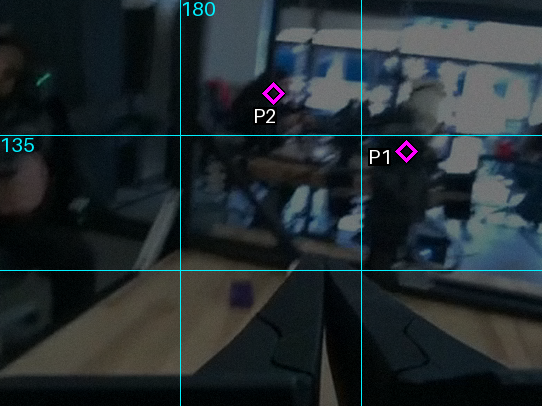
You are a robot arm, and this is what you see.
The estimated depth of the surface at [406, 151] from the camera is five hundred seventy-six millimetres.
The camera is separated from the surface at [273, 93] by two thousand one hundred sixteen millimetres.
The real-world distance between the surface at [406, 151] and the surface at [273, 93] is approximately one thousand six hundred eleven millimetres.
